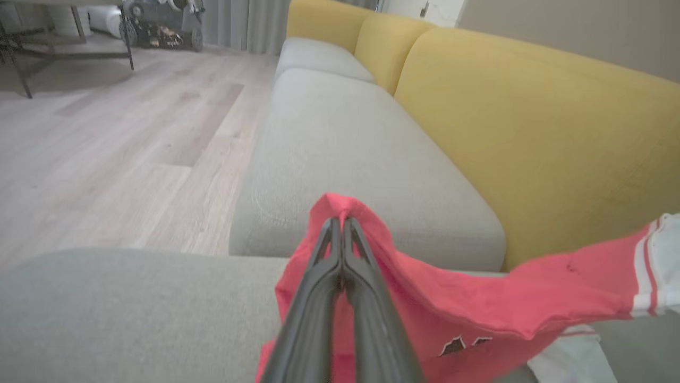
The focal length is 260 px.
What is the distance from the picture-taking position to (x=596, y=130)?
0.45m

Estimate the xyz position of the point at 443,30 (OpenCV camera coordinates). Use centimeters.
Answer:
(43.3, -72.9, 106.7)

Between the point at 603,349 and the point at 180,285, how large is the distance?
499 mm

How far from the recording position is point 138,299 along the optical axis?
245mm

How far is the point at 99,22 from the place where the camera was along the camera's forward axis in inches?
89.15

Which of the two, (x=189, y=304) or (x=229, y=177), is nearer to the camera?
(x=189, y=304)

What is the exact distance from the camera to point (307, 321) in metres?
0.06

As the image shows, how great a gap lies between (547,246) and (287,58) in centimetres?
156.9

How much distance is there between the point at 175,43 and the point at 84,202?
236.5 cm

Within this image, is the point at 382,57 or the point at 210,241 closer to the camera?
the point at 210,241

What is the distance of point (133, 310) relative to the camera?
235 mm

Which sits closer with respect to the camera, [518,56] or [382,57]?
[518,56]

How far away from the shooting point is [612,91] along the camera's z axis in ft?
1.45

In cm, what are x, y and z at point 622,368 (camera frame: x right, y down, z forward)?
(33.1, 19.4, 27.9)

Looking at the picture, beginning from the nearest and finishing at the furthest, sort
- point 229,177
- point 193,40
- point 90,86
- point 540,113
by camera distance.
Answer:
point 540,113 < point 229,177 < point 90,86 < point 193,40

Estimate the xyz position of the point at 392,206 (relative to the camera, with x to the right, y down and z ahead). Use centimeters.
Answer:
(9.9, 0.6, 49.5)

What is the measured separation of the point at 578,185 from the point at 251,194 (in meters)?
0.61

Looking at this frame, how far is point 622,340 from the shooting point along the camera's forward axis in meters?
0.31

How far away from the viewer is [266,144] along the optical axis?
606mm

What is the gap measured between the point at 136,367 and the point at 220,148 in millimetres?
1139

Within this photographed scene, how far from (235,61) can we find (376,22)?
1469 millimetres

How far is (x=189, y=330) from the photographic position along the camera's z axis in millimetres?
230

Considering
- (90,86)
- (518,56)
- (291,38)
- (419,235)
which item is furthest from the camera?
(291,38)
